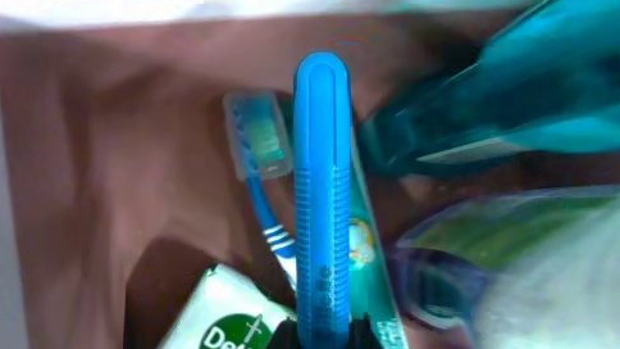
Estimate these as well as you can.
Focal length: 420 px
The estimated depth of the spot at pixel 231,344 from the camera is 0.15 m.
Between the spot at pixel 231,344 and the spot at pixel 533,322, the distance is 0.10 m.
The spot at pixel 264,267 sits 0.18 m from the camera.
The scene depth at the spot at pixel 495,48 is 0.10 m.
The distance between the lens and the spot at pixel 533,322 is 0.09 m.
